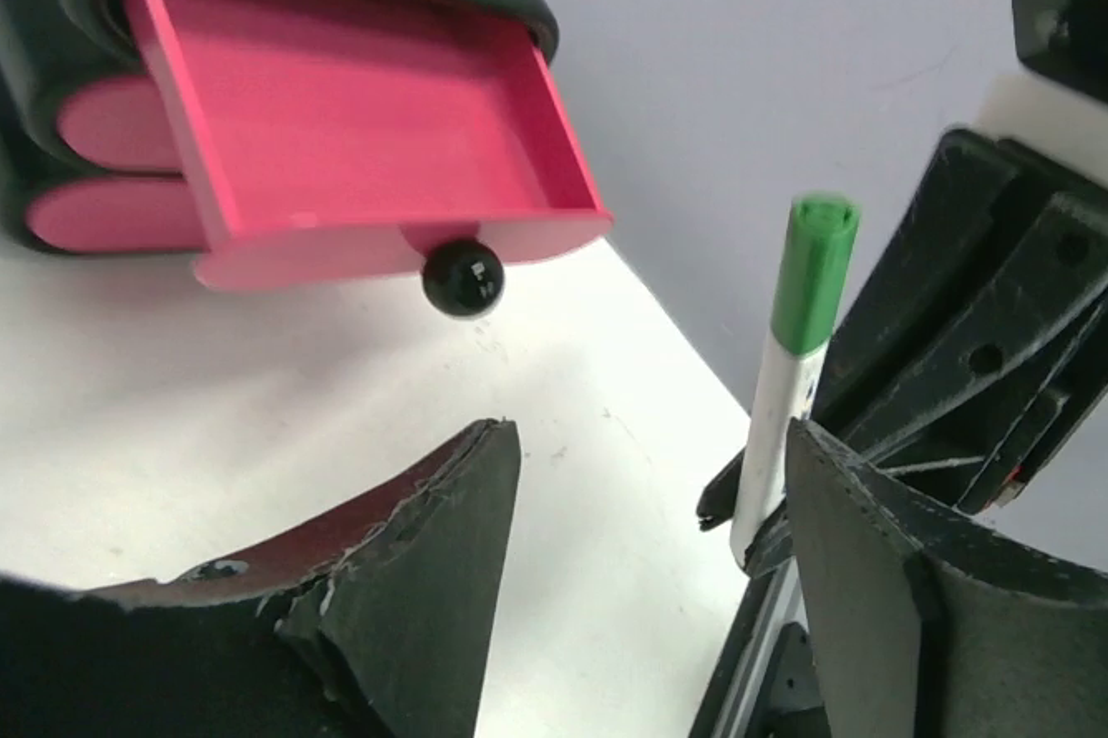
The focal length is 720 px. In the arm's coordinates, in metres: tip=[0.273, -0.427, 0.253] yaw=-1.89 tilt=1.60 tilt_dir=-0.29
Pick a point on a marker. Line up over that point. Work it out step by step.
Marker: at (825, 216)
Where the gripper would land: (237, 678)
Gap right in the image: about -0.006 m (measured in the arm's xy plane; from this camera angle, the point appears right of the landing spot)
Gap up in the image: about 0.019 m
Image right, in the arm's axes = (cos(yaw), sin(yaw)) = (cos(-1.89), sin(-1.89)) = (-0.314, -0.949)
Image up, in the arm's axes = (-sin(yaw), cos(yaw)) = (0.949, -0.314)
Move = gap right * image right + gap up * image up = -0.006 * (-0.314, -0.949) + 0.019 * (0.949, -0.314) = (0.020, 0.000) m
New position = tip + move = (0.273, -0.427) + (0.020, 0.000) = (0.293, -0.427) m
Distance to move = sqrt(0.020^2 + 0.000^2) = 0.02000 m
Lined up before moving (within 0.02 m)? 0.02000 >= 0.02, so no
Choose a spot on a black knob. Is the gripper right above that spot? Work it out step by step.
Black knob: at (463, 272)
Where the gripper would land: (237, 678)
Gap right in the image: about -0.012 m (measured in the arm's xy plane; from this camera angle, the point appears right of the landing spot)
Gap up in the image: about 0.108 m
Image right, in the arm's axes = (cos(yaw), sin(yaw)) = (cos(-1.89), sin(-1.89)) = (-0.314, -0.949)
Image up, in the arm's axes = (-sin(yaw), cos(yaw)) = (0.949, -0.314)
Move = gap right * image right + gap up * image up = -0.012 * (-0.314, -0.949) + 0.108 * (0.949, -0.314) = (0.106, -0.023) m
New position = tip + move = (0.273, -0.427) + (0.106, -0.023) = (0.379, -0.450) m
Distance to move = sqrt(0.106^2 + (-0.023)^2) = 0.108 m
Lined up (within 0.02 m)? 0.108 >= 0.02, so no
